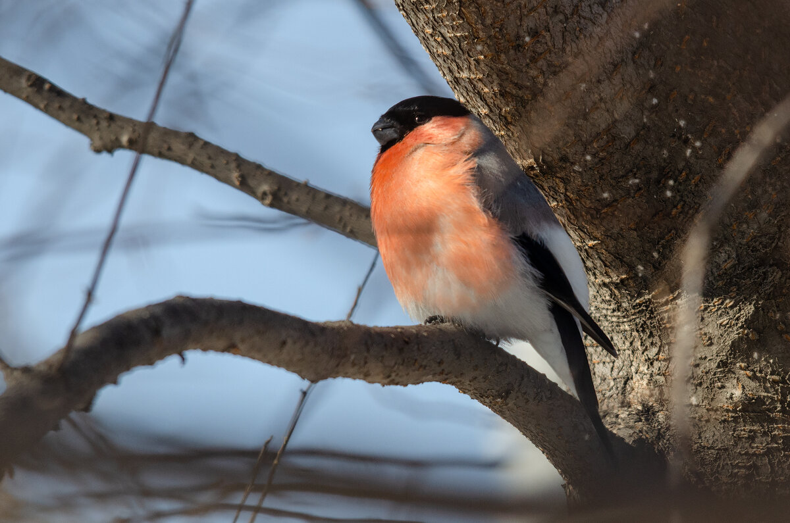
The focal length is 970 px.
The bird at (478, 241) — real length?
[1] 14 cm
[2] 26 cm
[1]
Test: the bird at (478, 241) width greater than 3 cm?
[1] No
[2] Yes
[2]
